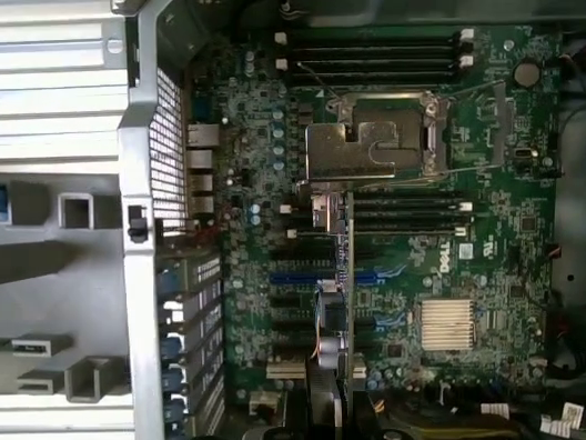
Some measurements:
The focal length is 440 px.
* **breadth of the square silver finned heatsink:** 46 millimetres
